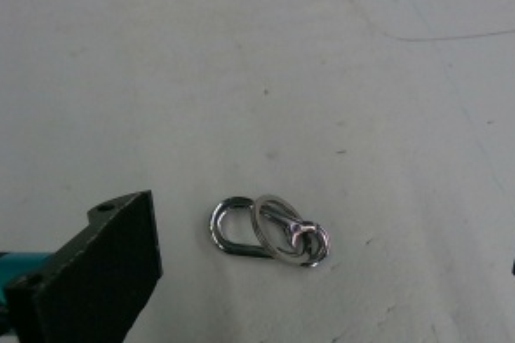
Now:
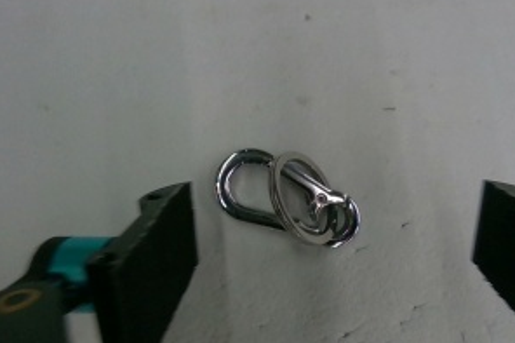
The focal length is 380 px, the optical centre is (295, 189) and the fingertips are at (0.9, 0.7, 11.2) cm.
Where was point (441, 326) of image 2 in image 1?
[413, 322]
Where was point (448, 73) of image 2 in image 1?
[383, 119]
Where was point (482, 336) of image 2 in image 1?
[450, 327]
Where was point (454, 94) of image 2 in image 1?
[391, 134]
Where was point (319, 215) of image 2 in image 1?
[296, 242]
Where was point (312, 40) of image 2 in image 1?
[272, 108]
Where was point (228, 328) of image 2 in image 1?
out of view
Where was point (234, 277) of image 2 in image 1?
[234, 303]
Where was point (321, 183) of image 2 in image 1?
[294, 217]
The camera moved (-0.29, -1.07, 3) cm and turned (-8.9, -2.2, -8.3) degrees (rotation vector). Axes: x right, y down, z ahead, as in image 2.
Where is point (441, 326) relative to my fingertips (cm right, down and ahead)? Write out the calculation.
Same point in image 1: (413, 322)
Lens distortion: small
Corrected for the turn = (413, 322) rotated by (8.9, 2.2, 8.3) degrees = (408, 276)
Shift in y = 276 - 326 = -50 px
Pixels from centre = 276 - 189 = 87 px
Depth = (focal length × move down - pixels from centre × move ahead) / shift = (380 × (-1.07) - 87 × 3) / (-50) = (-406.6 - 261) / (-50) = -667.6 / (-50) = 13.4 cm
Right of the camera = (x - centre x) × depth / focal length = (441 - 295) × 13.4 / 380 = 5.1 cm
Down from the camera = (y - centre y) × depth / focal length = (326 - 189) × 13.4 / 380 = 4.8 cm
Offset = (right, down, depth) - fingertips = (5.1, 4.8, 13.4) - (0.9, 0.7, 11.2) = (4.2, 4.1, 2.2) cm
Between the fingers? no
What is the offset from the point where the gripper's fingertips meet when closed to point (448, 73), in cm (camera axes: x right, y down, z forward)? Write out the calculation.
Same point in image 1: (383, 119)
Lens distortion: small
Corrected for the turn = (383, 119) rotated by (8.9, 2.2, 8.3) degrees = (416, 70)
Shift in x = 416 - 448 = -32 px
Pixels from centre = 416 - 295 = 121 px
Depth = (focal length × move right - pixels from centre × move ahead) / shift = (380 × (-0.29) - 121 × 3) / (-32) = (-110.2 - 363) / (-32) = -473.2 / (-32) = 14.8 cm
Right of the camera = (x - centre x) × depth / focal length = (448 - 295) × 14.8 / 380 = 6.0 cm
Down from the camera = (y - centre y) × depth / focal length = (73 - 189) × 14.8 / 380 = -4.5 cm
Offset = (right, down, depth) - fingertips = (6.0, -4.5, 14.8) - (0.9, 0.7, 11.2) = (5.1, -5.2, 3.6) cm
Between the fingers? no
